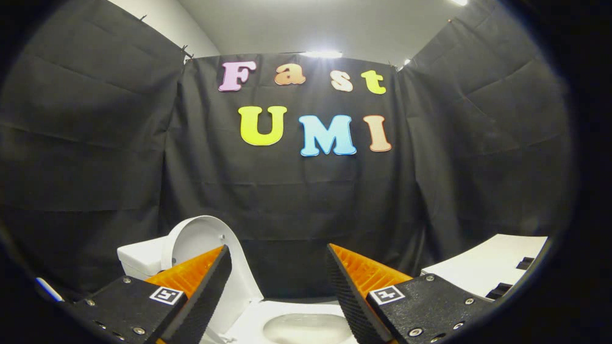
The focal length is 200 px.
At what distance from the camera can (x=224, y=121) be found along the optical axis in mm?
1155

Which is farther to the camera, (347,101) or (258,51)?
(258,51)

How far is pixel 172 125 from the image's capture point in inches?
42.06

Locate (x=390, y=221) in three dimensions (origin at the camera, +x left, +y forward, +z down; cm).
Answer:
(-56.9, 121.8, 37.8)

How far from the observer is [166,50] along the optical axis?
3.212 ft

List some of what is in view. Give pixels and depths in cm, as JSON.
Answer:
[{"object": "tank", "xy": [140, 259], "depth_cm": 25.6}]

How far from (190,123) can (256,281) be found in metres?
1.221

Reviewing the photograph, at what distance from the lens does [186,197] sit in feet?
3.340

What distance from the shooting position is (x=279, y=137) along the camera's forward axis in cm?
120.4

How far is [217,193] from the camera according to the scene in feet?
3.557

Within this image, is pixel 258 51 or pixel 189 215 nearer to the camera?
pixel 189 215

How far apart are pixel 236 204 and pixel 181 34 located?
2604 millimetres

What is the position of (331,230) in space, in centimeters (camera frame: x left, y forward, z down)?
(-15.7, 114.7, 40.1)

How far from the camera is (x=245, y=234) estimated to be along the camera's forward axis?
1.069 m

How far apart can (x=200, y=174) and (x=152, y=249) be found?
2.752ft

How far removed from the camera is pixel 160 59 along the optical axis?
0.918 m

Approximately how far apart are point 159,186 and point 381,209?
140.4 centimetres

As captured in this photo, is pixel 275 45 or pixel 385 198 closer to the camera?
pixel 385 198
